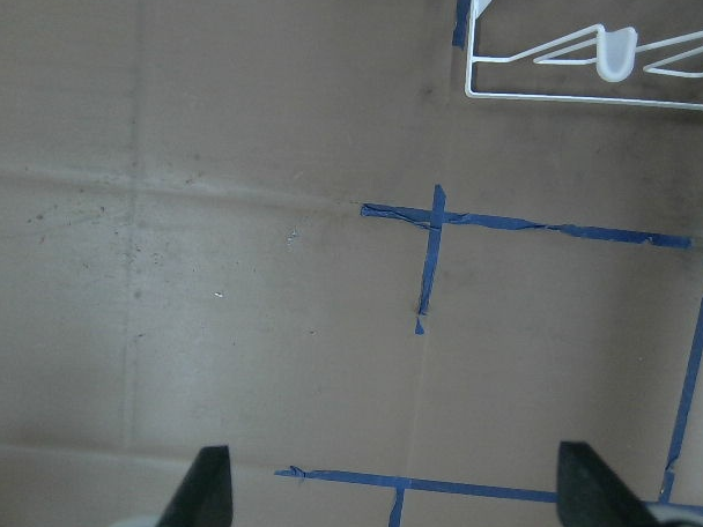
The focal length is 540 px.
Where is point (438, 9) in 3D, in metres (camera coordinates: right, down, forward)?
(0.068, -0.199, 0.421)

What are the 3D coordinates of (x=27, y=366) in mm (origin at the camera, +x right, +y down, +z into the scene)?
(-283, 90, 468)

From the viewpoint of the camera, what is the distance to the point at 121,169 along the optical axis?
17.35 inches

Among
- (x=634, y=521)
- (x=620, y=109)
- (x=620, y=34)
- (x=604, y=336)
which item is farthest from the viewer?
(x=604, y=336)

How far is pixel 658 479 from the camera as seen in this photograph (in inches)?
19.01

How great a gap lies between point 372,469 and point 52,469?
0.289 meters

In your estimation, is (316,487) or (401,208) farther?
(316,487)

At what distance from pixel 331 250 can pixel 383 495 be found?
228 mm

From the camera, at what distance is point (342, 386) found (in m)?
0.470

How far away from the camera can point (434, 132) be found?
0.436 m

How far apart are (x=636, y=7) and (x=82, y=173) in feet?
1.520

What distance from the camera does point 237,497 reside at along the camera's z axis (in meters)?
0.487

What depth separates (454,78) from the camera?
0.429 metres

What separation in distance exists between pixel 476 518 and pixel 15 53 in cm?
55.7

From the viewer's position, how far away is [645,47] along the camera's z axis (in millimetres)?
421

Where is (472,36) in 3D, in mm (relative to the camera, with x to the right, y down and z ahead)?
(94, -177, 418)

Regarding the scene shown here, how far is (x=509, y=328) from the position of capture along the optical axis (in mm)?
461

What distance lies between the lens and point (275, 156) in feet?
1.440

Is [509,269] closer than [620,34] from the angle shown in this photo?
No

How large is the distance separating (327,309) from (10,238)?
0.894 feet

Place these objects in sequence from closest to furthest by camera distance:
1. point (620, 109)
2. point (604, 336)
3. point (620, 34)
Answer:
point (620, 34)
point (620, 109)
point (604, 336)

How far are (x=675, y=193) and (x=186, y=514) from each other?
1.514 feet
